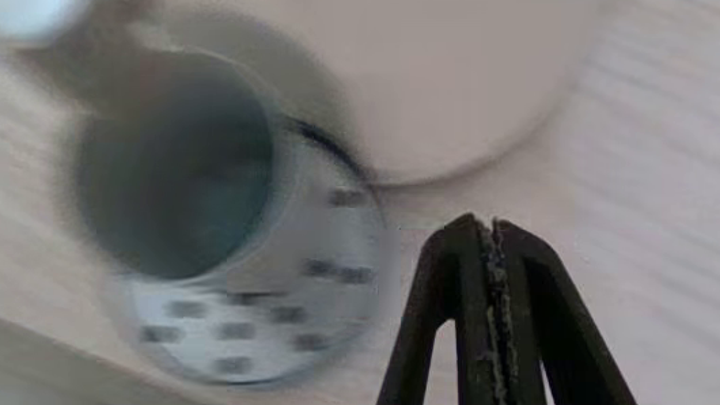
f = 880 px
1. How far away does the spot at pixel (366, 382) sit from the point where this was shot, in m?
0.398 meters
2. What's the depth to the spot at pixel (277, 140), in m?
0.273 meters
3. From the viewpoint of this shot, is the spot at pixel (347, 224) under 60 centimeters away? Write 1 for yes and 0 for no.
1
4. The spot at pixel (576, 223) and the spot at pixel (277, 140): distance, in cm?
18.5 centimeters
